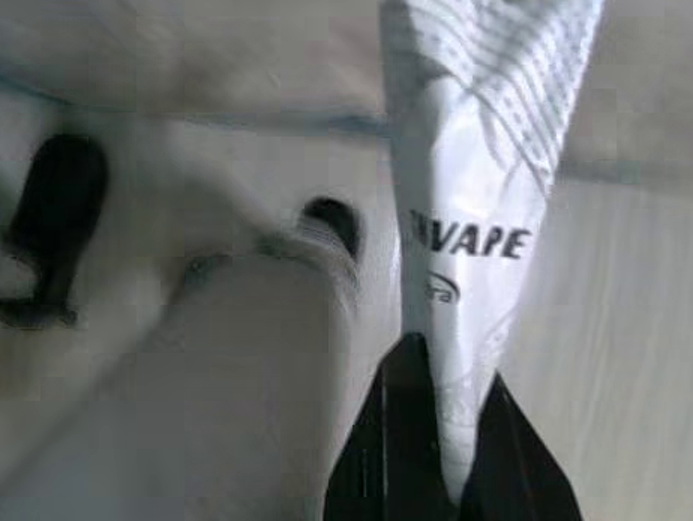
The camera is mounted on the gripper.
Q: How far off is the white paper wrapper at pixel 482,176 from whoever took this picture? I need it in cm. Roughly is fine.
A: 6
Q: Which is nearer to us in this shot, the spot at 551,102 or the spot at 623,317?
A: spot at 551,102
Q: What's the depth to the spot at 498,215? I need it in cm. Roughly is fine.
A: 7
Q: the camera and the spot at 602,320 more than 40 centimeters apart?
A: yes
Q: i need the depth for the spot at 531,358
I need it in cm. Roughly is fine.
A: 67
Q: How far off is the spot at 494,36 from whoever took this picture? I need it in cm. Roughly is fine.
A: 7
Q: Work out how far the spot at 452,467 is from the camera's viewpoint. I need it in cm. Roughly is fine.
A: 7
